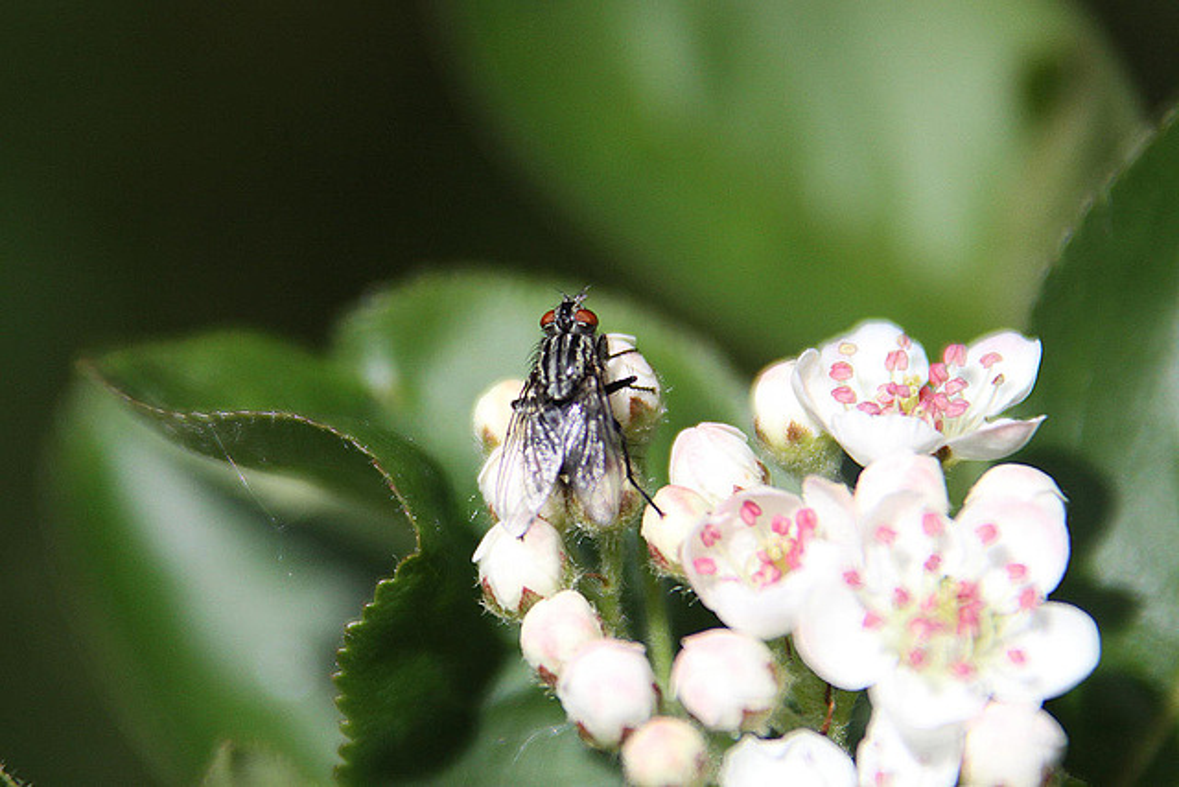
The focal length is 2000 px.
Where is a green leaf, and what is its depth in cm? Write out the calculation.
Pixel: (496, 341)
Edge pixels: (338, 345), (747, 386)
Size in pixels = sqrt((747 - 338)^2 + (386 - 345)^2) = 411 px
Actual size ≈ 2.1 cm
Distance from the camera = focal length * actual size / size in pixels = 2000 * 2.1 / 411 = 10.2 cm
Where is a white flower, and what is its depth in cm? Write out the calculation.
Pixel: (949, 596)
Edge pixels: (794, 640), (1067, 559)
Size in pixels = sqrt((1067 - 794)^2 + (640 - 559)^2) = 285 px
Actual size ≈ 1.1 cm
Distance from the camera = focal length * actual size / size in pixels = 2000 * 1.1 / 285 = 7.7 cm
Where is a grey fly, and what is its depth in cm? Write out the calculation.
Pixel: (564, 426)
Edge pixels: (522, 535), (583, 292)
Size in pixels = sqrt((583 - 522)^2 + (535 - 292)^2) = 251 px
Actual size ≈ 1.1 cm
Distance from the camera = focal length * actual size / size in pixels = 2000 * 1.1 / 251 = 8.8 cm
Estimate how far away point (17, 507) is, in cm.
13.6
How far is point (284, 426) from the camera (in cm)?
8.3
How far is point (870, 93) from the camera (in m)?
0.117
